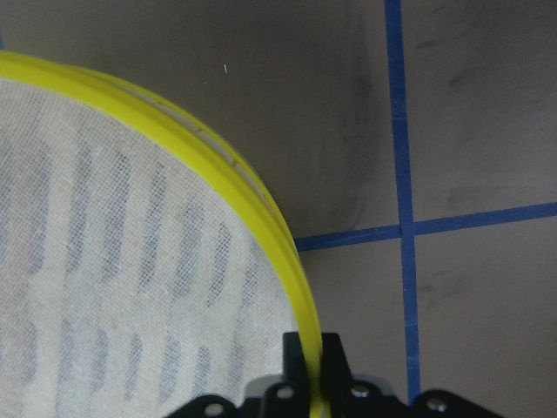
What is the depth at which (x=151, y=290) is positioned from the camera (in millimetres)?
163

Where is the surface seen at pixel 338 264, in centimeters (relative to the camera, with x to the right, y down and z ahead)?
(3.9, 4.1, 28.6)

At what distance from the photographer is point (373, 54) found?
0.826 feet

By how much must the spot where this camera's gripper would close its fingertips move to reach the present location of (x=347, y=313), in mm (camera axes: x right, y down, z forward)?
(36, 19, 136)

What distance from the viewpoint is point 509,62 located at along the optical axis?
25.7 cm

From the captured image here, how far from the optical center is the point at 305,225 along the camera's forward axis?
277 mm

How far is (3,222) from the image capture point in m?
0.151

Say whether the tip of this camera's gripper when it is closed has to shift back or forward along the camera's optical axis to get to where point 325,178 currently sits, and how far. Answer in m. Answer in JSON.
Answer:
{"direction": "forward", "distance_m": 0.110}

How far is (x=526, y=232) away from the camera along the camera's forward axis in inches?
11.28

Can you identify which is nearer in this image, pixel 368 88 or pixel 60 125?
pixel 60 125

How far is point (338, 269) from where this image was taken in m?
0.287

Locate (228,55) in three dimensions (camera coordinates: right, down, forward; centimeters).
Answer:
(-3.4, -9.3, 24.8)

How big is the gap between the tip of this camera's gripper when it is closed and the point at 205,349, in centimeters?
4.4

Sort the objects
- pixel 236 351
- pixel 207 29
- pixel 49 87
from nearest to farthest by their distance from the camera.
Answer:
pixel 49 87 → pixel 236 351 → pixel 207 29

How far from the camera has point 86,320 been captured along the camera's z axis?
16.6 cm

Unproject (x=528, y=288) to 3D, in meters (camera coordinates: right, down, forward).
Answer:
(0.182, 0.061, 0.298)

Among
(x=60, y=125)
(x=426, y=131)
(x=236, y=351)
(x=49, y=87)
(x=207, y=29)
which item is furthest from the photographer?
(x=426, y=131)

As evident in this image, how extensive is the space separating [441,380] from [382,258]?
11.6 cm

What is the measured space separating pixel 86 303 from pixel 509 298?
0.285 meters

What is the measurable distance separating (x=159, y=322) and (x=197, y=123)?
8.6 centimetres

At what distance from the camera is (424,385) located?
1.031 ft

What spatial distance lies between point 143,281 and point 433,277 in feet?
0.693

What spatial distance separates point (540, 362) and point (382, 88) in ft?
0.817

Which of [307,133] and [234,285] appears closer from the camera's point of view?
[234,285]

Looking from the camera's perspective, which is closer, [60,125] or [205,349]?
[60,125]

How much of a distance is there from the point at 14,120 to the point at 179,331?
99 mm

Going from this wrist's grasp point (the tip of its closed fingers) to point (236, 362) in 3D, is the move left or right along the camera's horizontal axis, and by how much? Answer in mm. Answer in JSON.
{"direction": "left", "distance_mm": 30}
